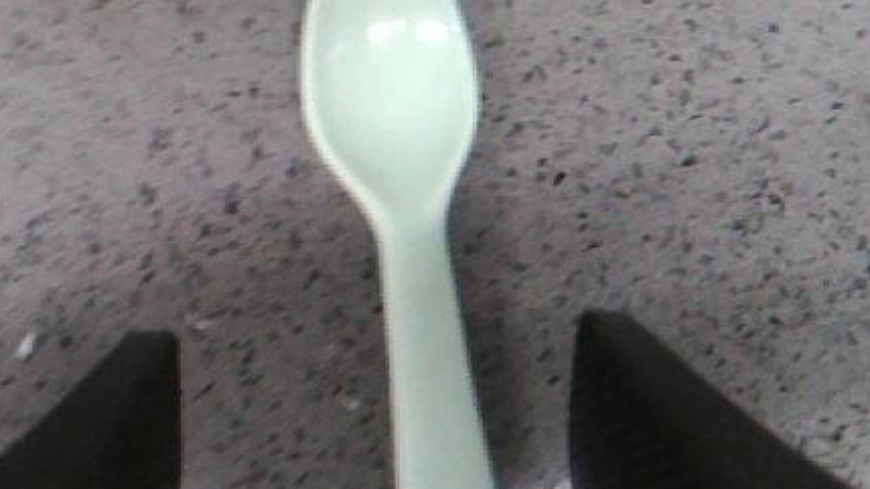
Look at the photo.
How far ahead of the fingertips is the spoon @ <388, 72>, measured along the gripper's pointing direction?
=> Approximately 0.068 m.
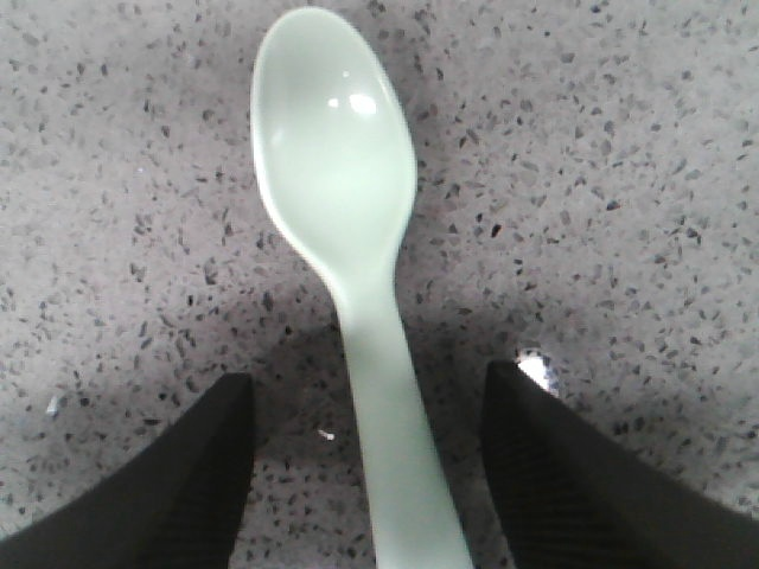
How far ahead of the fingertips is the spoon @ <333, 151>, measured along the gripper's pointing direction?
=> Approximately 0.011 m.
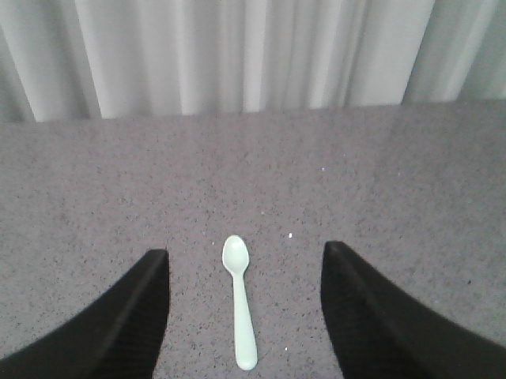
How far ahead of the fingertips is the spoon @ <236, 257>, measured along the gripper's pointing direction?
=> Approximately 0.289 m.
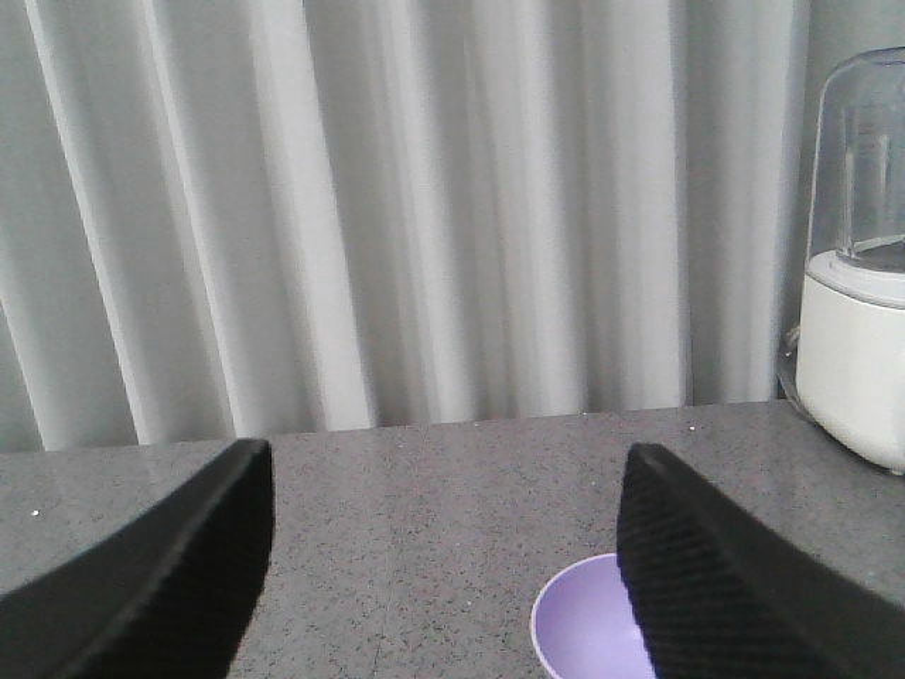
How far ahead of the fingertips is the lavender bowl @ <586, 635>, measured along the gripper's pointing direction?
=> Approximately 0.249 m.
